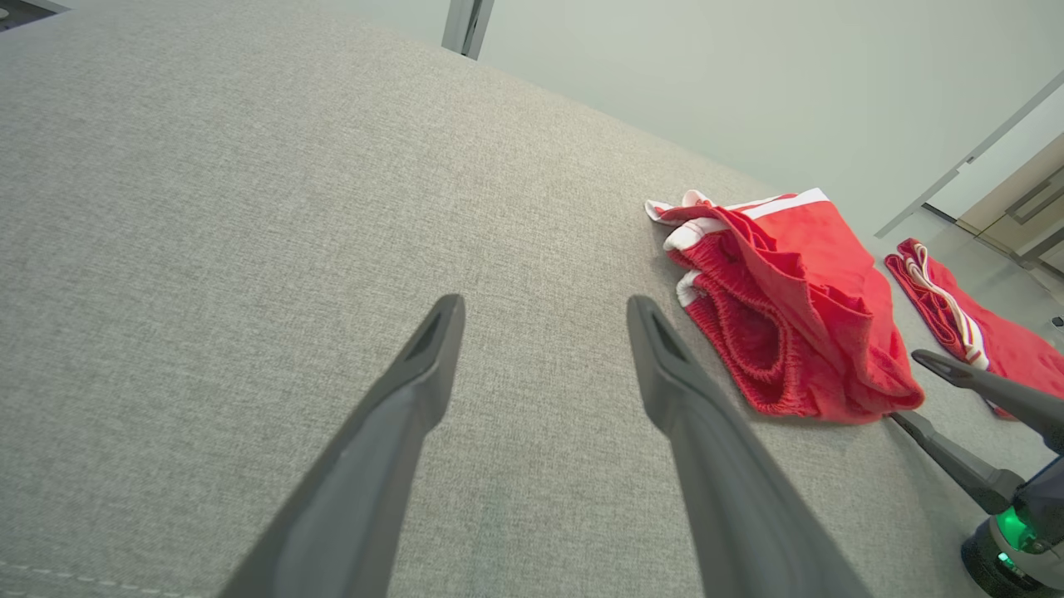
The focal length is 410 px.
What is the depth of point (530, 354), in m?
0.186
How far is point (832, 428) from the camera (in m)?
0.227
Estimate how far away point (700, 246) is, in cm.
22.6
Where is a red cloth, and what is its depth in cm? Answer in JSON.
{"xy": [785, 291], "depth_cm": 19.6}
